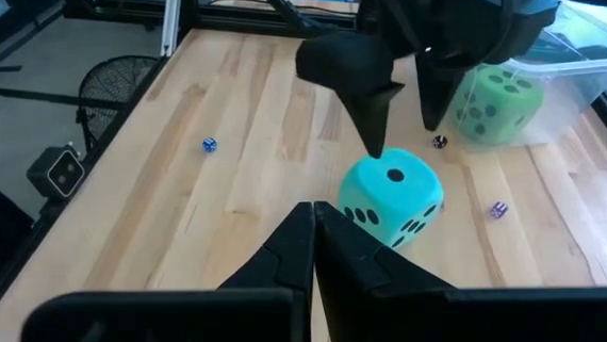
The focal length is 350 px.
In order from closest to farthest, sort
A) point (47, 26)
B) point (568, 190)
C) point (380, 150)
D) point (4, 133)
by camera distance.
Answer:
point (380, 150)
point (568, 190)
point (4, 133)
point (47, 26)

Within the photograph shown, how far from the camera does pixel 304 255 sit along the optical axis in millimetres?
72

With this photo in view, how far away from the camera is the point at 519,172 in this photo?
0.477m

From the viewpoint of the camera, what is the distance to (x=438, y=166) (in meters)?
0.475

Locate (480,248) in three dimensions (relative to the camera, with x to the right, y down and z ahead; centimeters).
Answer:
(19.6, 8.6, 39.6)

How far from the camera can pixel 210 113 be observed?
522 mm

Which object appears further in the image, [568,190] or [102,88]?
[102,88]

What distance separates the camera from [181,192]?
42.2 centimetres

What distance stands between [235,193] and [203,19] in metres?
0.435

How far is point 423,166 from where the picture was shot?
0.364 metres

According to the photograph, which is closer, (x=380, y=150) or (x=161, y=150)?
(x=380, y=150)

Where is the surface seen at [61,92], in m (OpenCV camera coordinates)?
(-1.329, -0.431, 1.818)

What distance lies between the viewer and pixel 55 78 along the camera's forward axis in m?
1.897

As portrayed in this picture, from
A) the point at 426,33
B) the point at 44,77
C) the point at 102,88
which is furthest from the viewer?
the point at 44,77

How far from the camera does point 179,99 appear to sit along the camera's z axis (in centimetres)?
53.9

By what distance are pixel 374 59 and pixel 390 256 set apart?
0.169m

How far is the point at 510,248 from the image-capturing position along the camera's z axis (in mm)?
398

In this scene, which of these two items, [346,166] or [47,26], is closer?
[346,166]

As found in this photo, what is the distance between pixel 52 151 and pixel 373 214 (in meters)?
0.364

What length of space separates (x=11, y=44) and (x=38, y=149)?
42.47 inches

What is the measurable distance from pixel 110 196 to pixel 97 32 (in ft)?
7.875

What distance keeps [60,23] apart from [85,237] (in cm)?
268.0

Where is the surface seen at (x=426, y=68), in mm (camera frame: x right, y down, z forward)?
(110, -91, 312)
